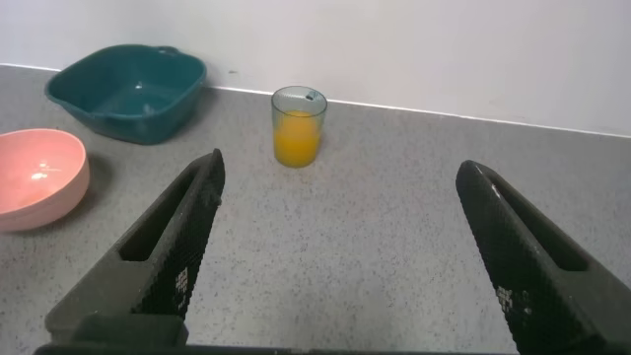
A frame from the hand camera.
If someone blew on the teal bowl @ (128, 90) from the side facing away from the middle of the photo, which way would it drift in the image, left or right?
Right.
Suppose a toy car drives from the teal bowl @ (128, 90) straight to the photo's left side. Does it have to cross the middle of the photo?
No.
